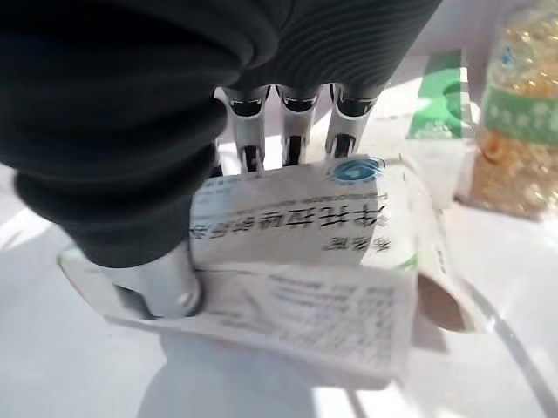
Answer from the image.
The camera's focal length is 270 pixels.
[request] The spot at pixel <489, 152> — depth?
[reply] 13.5 cm
